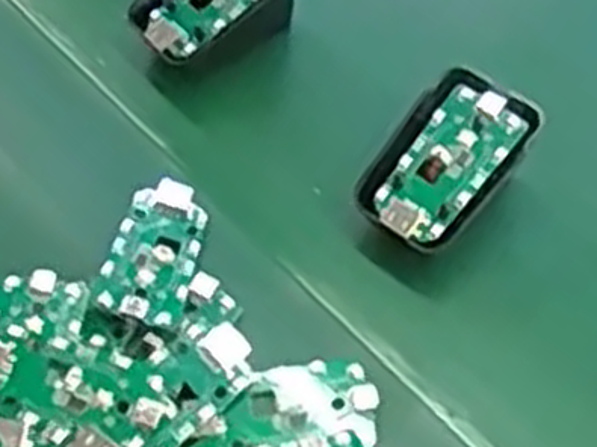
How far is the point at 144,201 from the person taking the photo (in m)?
0.43

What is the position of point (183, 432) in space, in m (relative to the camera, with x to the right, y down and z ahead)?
(-0.038, 0.069, 0.385)

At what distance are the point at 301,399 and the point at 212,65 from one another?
0.16 m

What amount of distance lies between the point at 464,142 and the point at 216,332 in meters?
0.12

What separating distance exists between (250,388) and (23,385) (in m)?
0.08

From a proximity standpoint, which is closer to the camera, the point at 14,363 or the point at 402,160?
the point at 14,363

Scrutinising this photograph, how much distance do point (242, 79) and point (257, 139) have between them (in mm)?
33

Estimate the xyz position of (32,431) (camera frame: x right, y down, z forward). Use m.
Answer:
(-0.086, 0.067, 0.375)

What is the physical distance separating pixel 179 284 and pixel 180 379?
0.128 feet

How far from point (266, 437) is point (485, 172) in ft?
0.42

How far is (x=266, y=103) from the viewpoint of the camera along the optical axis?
19.08 inches

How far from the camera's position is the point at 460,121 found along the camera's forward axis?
440mm

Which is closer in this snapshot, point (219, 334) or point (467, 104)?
point (219, 334)

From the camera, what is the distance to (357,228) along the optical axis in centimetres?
44.7

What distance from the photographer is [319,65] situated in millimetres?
497

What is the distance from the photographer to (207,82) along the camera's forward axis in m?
0.49

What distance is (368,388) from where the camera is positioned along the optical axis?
395 mm

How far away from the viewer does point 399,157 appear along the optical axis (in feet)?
1.43

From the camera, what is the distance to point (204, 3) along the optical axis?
482 millimetres

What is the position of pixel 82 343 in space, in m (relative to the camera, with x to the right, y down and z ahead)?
(-0.073, 0.041, 0.393)

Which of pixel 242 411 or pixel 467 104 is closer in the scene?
pixel 242 411
